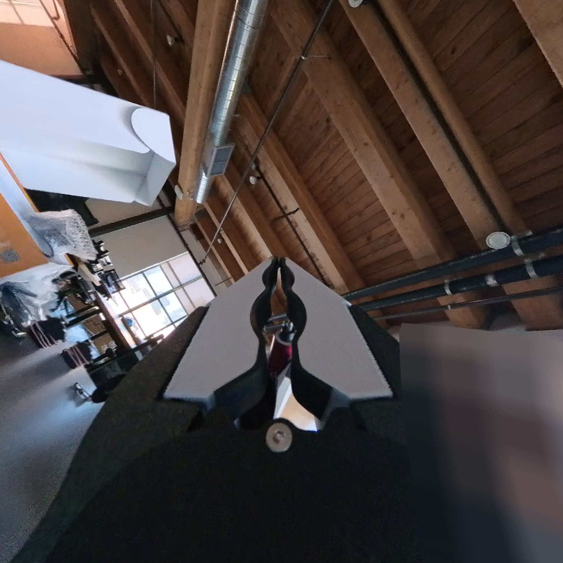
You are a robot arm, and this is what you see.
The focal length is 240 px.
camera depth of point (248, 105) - 324 cm
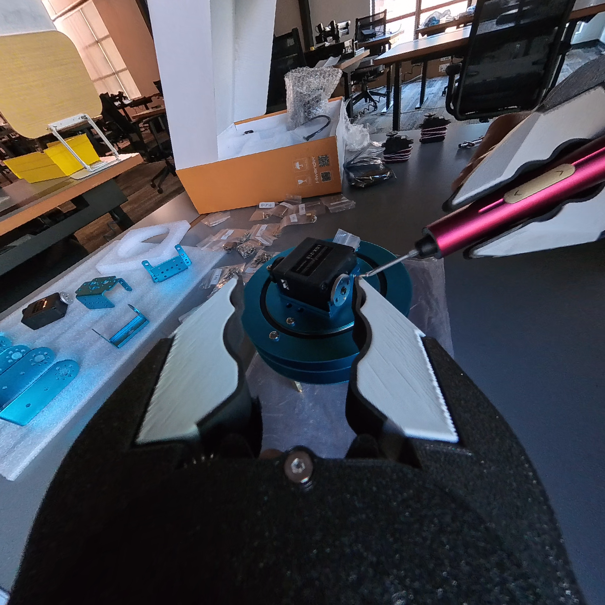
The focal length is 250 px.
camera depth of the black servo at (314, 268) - 16 cm
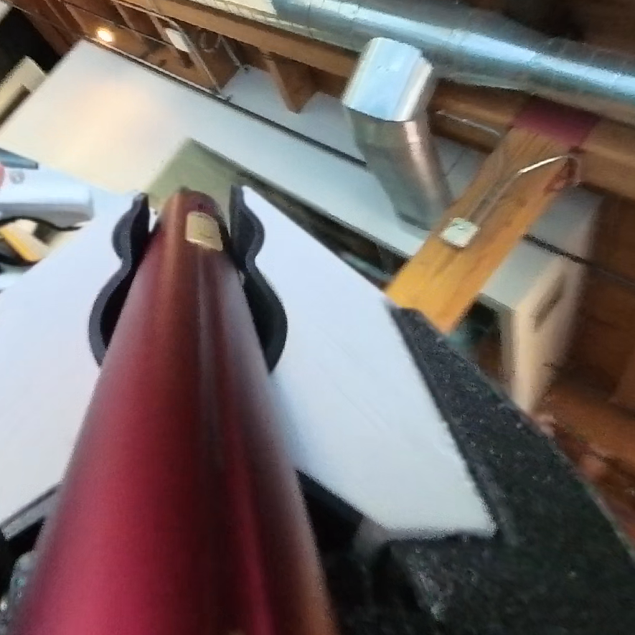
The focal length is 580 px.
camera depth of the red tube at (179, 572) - 5 cm
